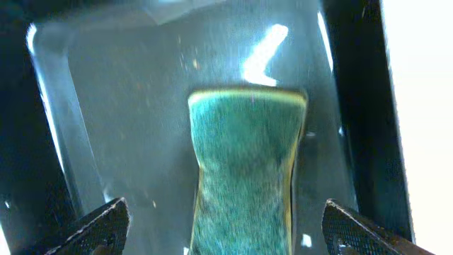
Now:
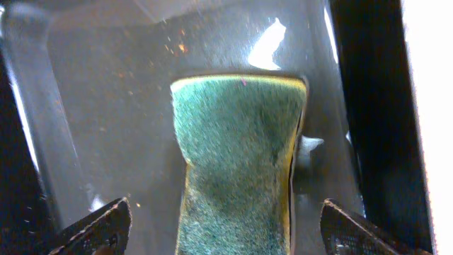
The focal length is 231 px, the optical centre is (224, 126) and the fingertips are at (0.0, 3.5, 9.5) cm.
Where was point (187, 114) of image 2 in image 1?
[202, 126]
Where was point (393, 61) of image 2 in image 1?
[378, 79]
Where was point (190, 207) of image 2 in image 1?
[204, 206]
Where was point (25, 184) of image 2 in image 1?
[53, 182]
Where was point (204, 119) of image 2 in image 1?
[218, 130]
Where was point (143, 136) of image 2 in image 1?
[159, 142]
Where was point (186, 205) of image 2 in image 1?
[200, 205]
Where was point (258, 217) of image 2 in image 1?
[264, 215]
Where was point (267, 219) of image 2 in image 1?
[271, 217]
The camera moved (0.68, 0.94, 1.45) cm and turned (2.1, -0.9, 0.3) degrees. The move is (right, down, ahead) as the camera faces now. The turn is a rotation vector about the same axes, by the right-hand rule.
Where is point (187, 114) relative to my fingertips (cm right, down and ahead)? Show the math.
In image 1: (202, 126)
Lens distortion: small
With the camera's turn undone = (202, 126) rotated by (-2.1, 0.9, -0.3) degrees = (206, 135)
Parallax in y = 135 − 114 = 21 px
Pixels from centre = 135 − 126 = 9 px
Depth = (focal length × move down − pixels from centre × move ahead) ÷ parallax = (231 × 0.94 − 9 × 1.45) ÷ 21 = (217.14 − 13.05) ÷ 21 = 204.09 ÷ 21 = 9.7 cm
Right of the camera = (x − centre x) × depth ÷ focal length = (187 − 224) × 9.7 ÷ 231 = -1.6 cm
Down from the camera = (y − centre y) × depth ÷ focal length = (114 − 126) × 9.7 ÷ 231 = -0.5 cm
Offset = (right, down, depth) − fingertips = (-1.6, -0.5, 9.7) − (0.0, 3.5, 9.5) = (-1.6, -4.0, 0.2) cm
Would closing now pinch that exact spot? no
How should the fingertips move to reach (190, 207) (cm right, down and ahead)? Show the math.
In image 1: (204, 206)
Lens distortion: small
With the camera's turn undone = (204, 206) rotated by (-2.1, 0.9, -0.3) degrees = (208, 216)
Parallax in x = 208 − 190 = 18 px
Pixels from centre = 208 − 224 = -16 px
Depth = (focal length × move right − pixels from centre × move ahead) ÷ parallax = (231 × 0.68 − (-16) × 1.45) ÷ 18 = (157.08 − (-23.2)) ÷ 18 = 180.28 ÷ 18 = 10.0 cm
Right of the camera = (x − centre x) × depth ÷ focal length = (190 − 224) × 10.0 ÷ 231 = -1.5 cm
Down from the camera = (y − centre y) × depth ÷ focal length = (207 − 126) × 10.0 ÷ 231 = 3.5 cm
Offset = (right, down, depth) − fingertips = (-1.5, 3.5, 10.0) − (0.0, 3.5, 9.5) = (-1.5, 0.0, 0.5) cm
Would closing now pinch that exact spot? yes
